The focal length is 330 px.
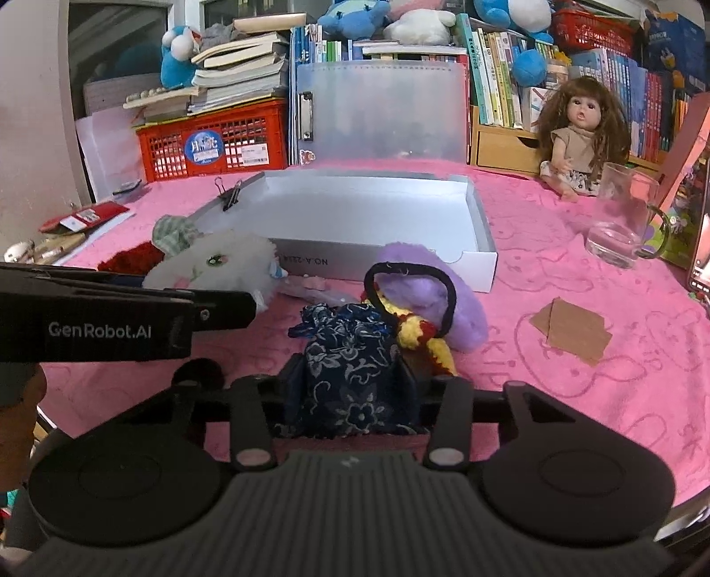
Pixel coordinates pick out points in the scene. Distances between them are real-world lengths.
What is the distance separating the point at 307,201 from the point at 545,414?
391 millimetres

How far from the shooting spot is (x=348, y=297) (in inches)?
9.61

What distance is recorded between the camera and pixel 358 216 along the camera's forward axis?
1.222 feet

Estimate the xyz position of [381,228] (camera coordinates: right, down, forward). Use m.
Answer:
(0.032, -0.056, 0.343)

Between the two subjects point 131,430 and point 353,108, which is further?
point 353,108

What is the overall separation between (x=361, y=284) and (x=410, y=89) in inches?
18.54

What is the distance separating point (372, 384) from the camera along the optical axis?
122mm

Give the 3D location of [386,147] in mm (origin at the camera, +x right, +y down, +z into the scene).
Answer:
(69, -258, 594)

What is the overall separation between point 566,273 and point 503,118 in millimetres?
482

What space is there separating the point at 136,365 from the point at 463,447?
219 millimetres

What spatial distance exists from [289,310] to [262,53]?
1.776ft

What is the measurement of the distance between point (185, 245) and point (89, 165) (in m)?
0.56

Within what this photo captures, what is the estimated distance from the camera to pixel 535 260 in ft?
0.94

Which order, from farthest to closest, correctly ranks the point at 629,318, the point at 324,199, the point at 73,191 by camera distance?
the point at 73,191, the point at 324,199, the point at 629,318

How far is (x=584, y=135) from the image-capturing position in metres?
0.44

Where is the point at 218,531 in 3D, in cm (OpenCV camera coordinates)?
(-2.0, 3.7, 3.6)

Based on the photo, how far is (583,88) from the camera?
0.40m

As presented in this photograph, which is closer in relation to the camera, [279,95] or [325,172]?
[325,172]

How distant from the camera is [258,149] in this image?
0.62 metres

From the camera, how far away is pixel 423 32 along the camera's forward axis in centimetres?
51.3

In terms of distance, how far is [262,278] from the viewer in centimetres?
17.3

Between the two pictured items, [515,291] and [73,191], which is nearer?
[515,291]

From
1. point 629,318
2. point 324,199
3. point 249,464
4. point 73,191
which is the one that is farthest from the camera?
point 73,191
